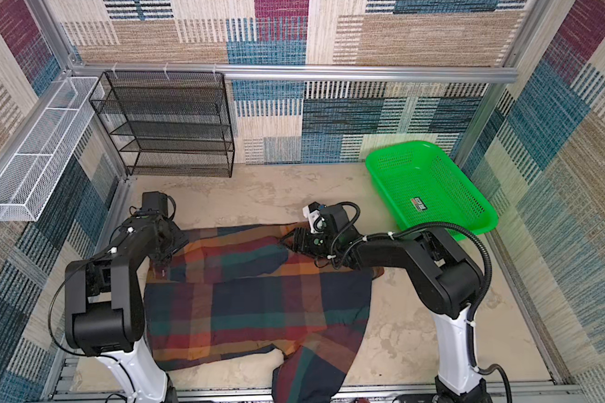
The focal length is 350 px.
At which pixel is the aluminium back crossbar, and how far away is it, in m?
(508, 73), 0.963 m
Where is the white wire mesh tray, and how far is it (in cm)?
(28, 182), 73.1 cm
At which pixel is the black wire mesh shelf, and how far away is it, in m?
(159, 123), 1.128 m
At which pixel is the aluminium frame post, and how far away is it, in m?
(508, 67), 0.963 m
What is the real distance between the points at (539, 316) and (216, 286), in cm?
84.8
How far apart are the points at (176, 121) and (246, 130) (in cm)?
22.5
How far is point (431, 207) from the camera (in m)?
1.114
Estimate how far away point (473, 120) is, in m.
1.132
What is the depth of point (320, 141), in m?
1.210
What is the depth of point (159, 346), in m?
0.848
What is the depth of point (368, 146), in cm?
122.8
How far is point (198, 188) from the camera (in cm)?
118.3
